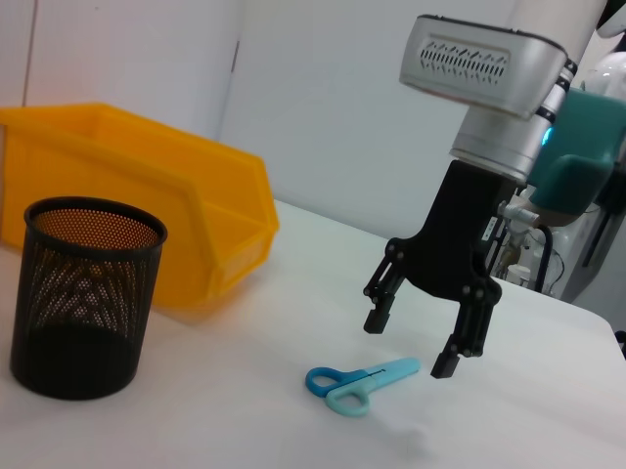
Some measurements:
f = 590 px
The yellow bin located at 147,195 is how far from pixel 255,102 (centimeters)? Round it. Leave out the unit.
Answer:
44
Camera distance of pixel 573,166 (centimeters)? Round it. Leave out the unit.
Answer:
132
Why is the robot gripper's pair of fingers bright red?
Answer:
The gripper's fingers aren't red; they are black.
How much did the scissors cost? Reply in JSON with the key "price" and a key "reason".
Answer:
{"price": null, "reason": "The photo can't show what the scissors cost."}
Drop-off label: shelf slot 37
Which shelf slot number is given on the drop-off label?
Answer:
The drop-off label gives shelf slot 37.
How far into the scene is the yellow bin located at 147,195, counting from the camera (centimeters)? Round it. Leave out the unit.
Answer:
46
how far is the blue scissors located at 357,381 from pixel 393,22 in real life
Use centimeters. Round it. Leave out the unit.
Answer:
51
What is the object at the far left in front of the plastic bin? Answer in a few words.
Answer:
A mesh pen holder
